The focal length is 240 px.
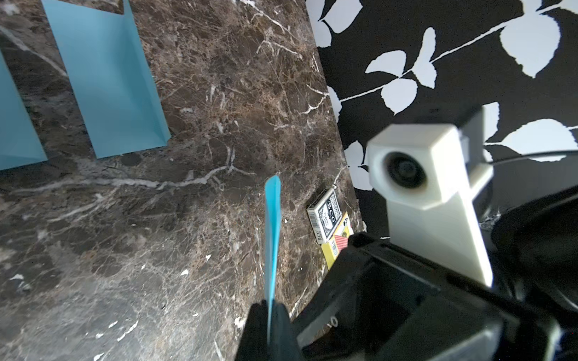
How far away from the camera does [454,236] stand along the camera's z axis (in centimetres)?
11.1

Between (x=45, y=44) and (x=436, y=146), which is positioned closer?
(x=436, y=146)

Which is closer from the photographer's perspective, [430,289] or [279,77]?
[430,289]

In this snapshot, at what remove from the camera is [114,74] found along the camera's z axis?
19.8 centimetres

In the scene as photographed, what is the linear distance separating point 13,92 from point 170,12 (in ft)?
0.57

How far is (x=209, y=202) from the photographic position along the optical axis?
0.856 ft

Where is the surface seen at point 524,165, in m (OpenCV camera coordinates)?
(0.491, -0.030, 0.536)

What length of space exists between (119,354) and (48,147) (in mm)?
152

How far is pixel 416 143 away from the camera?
0.10 meters

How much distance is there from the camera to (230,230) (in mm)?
280

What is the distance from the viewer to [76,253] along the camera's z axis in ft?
0.53

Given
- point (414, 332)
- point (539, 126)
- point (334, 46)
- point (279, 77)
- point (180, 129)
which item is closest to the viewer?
point (414, 332)

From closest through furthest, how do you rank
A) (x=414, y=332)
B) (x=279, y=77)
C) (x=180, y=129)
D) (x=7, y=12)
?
1. (x=414, y=332)
2. (x=7, y=12)
3. (x=180, y=129)
4. (x=279, y=77)

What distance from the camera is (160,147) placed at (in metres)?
0.23

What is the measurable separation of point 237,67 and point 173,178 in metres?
0.19

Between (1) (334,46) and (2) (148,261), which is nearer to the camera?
(2) (148,261)

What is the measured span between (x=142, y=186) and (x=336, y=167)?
0.44 meters

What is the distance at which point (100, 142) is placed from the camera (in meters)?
0.18

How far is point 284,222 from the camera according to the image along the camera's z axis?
36.9 centimetres

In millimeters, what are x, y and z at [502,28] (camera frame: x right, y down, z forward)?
(415, -278, 492)

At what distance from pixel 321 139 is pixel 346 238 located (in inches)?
8.13

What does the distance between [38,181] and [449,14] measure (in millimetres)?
712

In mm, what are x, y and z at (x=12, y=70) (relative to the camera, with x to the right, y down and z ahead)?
(-187, -70, 146)
